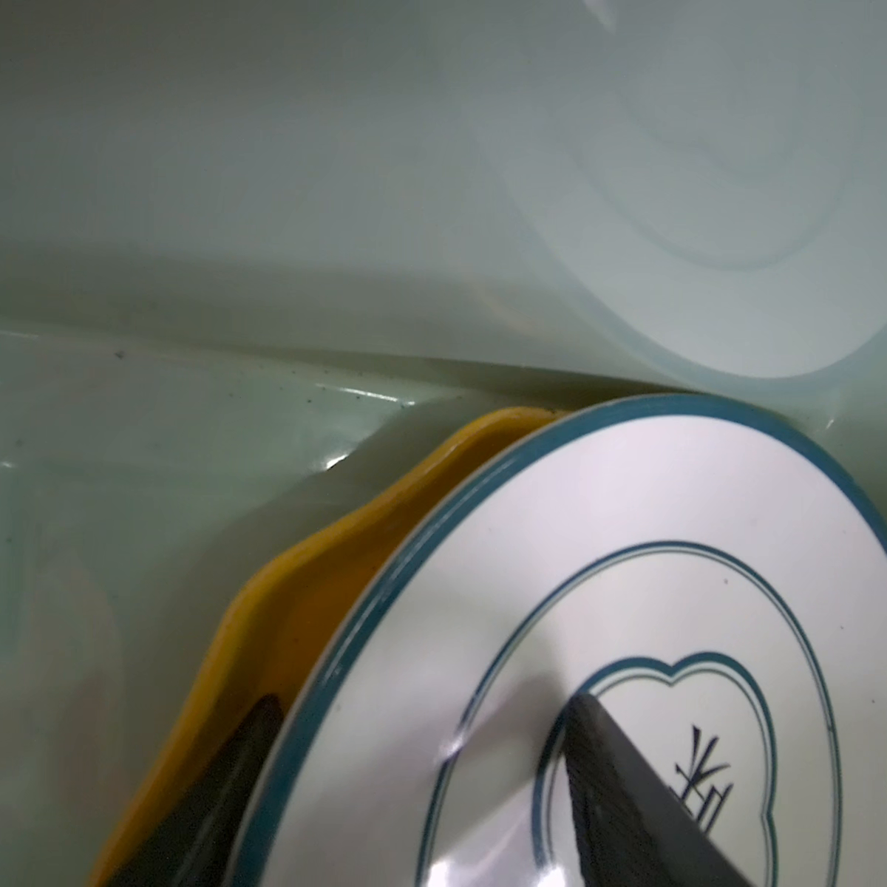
How far off is the white green-rimmed plate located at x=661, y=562 from the hand's fingertips (centimetres)?
5.6 centimetres
